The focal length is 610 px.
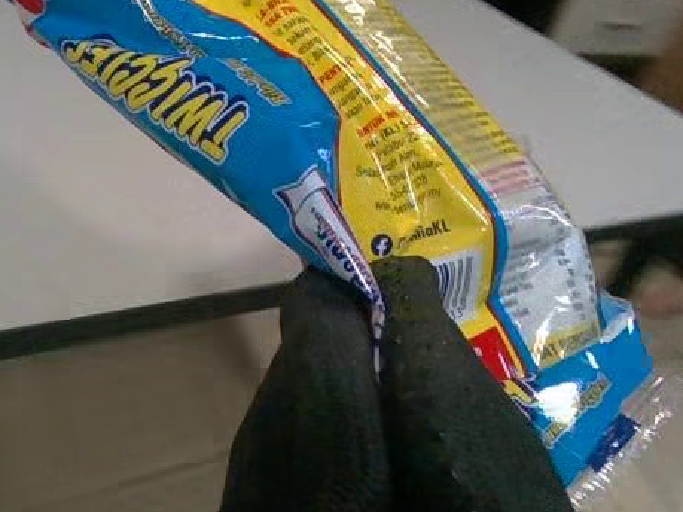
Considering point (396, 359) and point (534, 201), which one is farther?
point (534, 201)

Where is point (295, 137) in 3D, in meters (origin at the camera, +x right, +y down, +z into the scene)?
(-0.007, -0.019, 0.096)

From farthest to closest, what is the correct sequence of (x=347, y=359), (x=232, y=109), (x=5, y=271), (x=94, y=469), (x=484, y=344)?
(x=94, y=469), (x=5, y=271), (x=484, y=344), (x=232, y=109), (x=347, y=359)

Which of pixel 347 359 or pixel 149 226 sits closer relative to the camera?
pixel 347 359

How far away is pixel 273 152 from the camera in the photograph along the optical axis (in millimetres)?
94

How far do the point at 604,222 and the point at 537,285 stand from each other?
27.2cm

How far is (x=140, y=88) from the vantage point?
0.315 feet

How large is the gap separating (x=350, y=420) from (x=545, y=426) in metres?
0.068

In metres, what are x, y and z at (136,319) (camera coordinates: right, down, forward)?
(-0.080, 0.025, 0.233)

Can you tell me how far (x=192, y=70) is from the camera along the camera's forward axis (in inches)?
3.84

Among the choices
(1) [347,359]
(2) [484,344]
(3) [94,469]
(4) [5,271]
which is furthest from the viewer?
(3) [94,469]

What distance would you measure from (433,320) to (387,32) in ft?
0.262

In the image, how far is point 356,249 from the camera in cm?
9.5

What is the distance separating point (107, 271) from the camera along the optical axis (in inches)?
9.60

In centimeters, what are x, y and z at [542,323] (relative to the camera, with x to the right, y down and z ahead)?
(4.1, 1.4, 12.5)

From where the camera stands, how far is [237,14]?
0.355ft

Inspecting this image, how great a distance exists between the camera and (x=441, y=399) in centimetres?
6.6

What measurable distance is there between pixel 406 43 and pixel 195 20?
2.13 inches

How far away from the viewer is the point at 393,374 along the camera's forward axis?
0.233ft

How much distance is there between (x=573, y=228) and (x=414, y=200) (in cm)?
4.6

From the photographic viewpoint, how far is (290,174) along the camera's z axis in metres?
0.093

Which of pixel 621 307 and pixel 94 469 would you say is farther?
pixel 94 469

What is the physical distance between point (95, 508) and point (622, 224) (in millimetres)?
786
